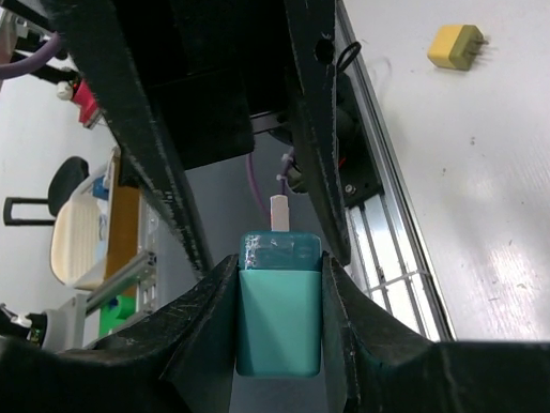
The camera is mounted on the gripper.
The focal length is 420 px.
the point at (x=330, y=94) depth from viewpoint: 15.9 cm
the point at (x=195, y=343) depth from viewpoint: 7.2 cm
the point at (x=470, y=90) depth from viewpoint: 44.2 cm
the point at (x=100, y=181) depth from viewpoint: 136.9 cm
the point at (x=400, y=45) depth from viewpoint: 53.5 cm
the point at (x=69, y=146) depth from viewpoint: 202.9 cm
